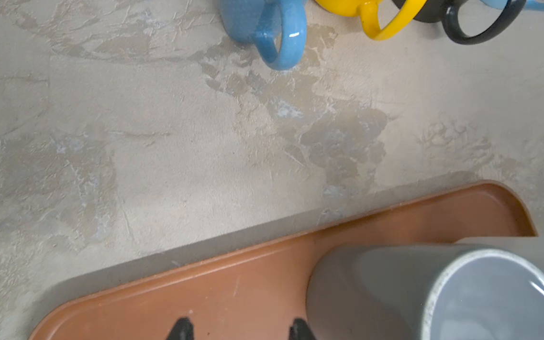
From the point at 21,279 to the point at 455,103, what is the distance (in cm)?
36.9

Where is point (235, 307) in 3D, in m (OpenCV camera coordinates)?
(-0.027, 0.087, 0.223)

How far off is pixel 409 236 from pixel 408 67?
14.4 centimetres

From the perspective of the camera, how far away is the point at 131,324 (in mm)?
204

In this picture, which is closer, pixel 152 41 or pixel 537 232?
pixel 152 41

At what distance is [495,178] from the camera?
30.4 cm

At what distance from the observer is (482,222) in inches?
11.31

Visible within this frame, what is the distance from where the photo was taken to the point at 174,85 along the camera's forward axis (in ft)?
0.803

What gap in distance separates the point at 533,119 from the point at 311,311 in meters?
0.279

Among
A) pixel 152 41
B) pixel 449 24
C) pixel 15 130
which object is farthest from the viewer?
pixel 449 24

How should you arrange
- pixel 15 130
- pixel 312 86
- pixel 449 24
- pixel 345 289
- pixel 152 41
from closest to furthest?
pixel 345 289, pixel 15 130, pixel 152 41, pixel 312 86, pixel 449 24

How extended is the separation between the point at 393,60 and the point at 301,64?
0.090m

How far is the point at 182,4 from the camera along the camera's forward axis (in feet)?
0.854

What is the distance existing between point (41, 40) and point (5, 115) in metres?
0.060

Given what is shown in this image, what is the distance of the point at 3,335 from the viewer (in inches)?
7.40

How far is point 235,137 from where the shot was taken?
0.250 meters

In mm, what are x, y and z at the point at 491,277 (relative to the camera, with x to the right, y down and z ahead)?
(91, 42, 145)

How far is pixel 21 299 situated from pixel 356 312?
203 millimetres

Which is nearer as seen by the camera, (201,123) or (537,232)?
(201,123)

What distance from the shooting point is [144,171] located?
227 millimetres

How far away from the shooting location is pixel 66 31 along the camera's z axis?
23.1cm

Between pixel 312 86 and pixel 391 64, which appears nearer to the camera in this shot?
pixel 312 86

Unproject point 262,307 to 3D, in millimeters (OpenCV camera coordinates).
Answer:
(-8, 89, 228)
